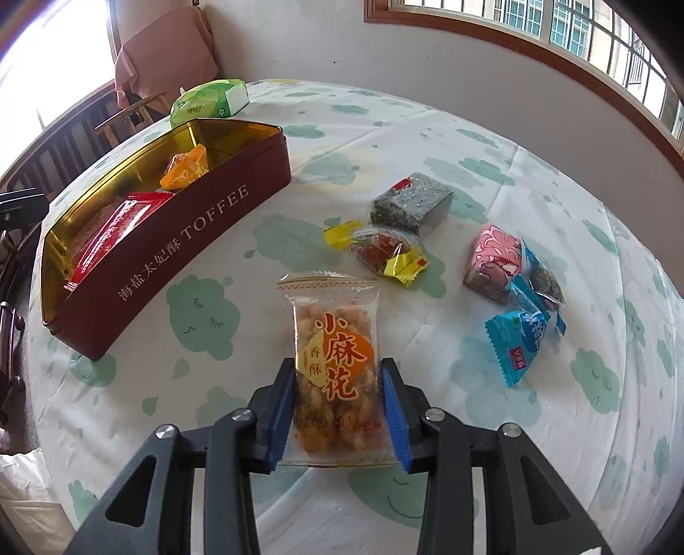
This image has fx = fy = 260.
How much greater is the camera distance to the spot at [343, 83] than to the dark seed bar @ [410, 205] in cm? 88 cm
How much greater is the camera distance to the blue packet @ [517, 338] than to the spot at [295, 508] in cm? 2 cm
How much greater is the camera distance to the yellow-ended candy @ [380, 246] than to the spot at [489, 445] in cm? 8 cm
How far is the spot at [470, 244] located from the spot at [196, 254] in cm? 20 cm
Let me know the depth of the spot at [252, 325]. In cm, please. 14 cm
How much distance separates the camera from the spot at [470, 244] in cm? 18 cm
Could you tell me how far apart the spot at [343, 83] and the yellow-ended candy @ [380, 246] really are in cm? 139 cm
